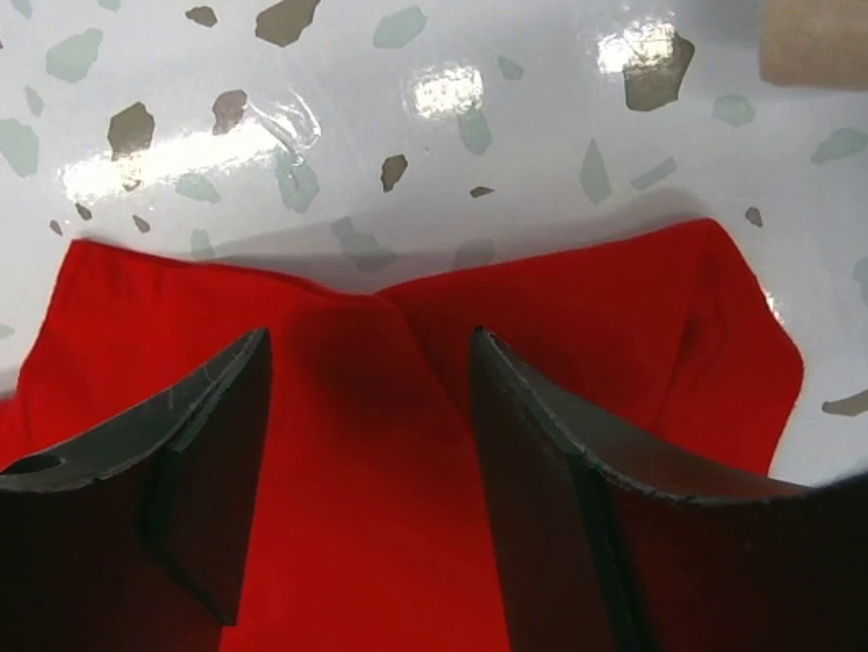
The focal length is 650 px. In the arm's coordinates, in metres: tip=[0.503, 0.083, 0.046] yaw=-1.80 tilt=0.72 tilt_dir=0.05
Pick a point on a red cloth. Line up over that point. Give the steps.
Red cloth: at (372, 557)
Going straight down, the gripper lands at: (387, 321)
Gap right in the image ≈ -0.004 m
Gap up in the image ≈ -0.071 m
Image right, in the arm's axes = (cos(yaw), sin(yaw)) = (cos(-1.80), sin(-1.80)) = (-0.227, -0.974)
Image up, in the arm's axes = (-sin(yaw), cos(yaw)) = (0.974, -0.227)
Move = gap right × image right + gap up × image up = -0.004 × (-0.227, -0.974) + (-0.071) × (0.974, -0.227) = (-0.068, 0.020) m
Target = tip + move = (0.503, 0.083) + (-0.068, 0.020) = (0.435, 0.103) m
Length of the move = √((-0.068)² + 0.020²) = 0.071 m
Lined up already (within 0.02 m)? 0.071 ≥ 0.02, so no
